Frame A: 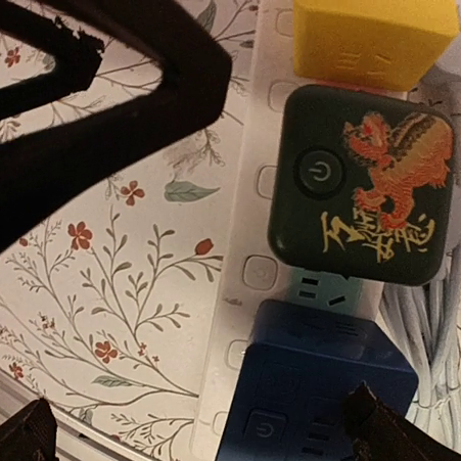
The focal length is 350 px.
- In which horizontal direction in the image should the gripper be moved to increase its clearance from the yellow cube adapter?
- Left
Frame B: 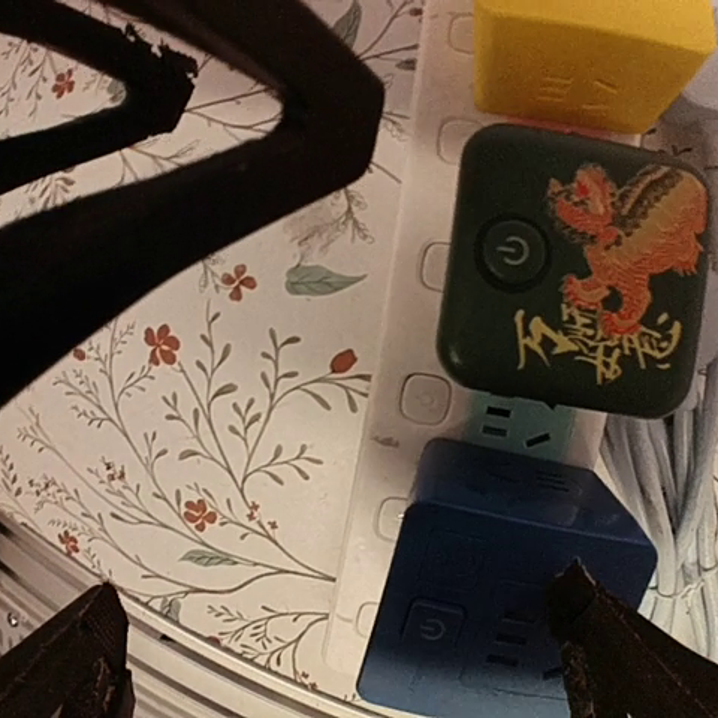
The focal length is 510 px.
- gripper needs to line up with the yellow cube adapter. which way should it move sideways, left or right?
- Right
